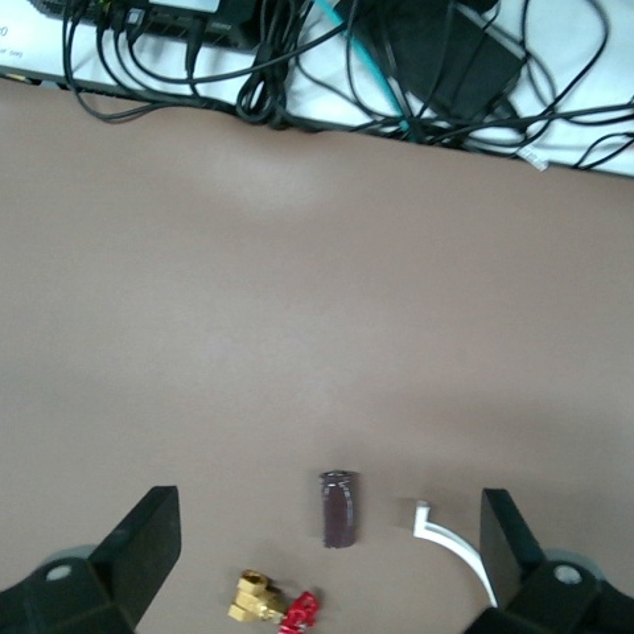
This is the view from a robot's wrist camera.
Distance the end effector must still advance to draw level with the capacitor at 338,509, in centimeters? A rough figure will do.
Something like 28 cm.

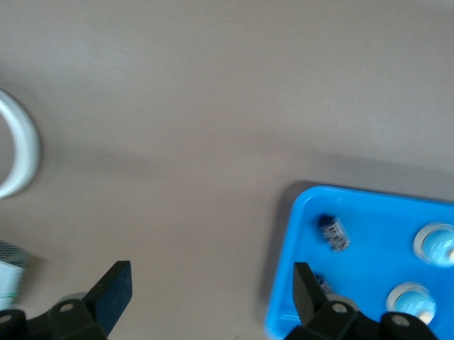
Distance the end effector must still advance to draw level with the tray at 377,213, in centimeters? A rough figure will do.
Something like 25 cm.

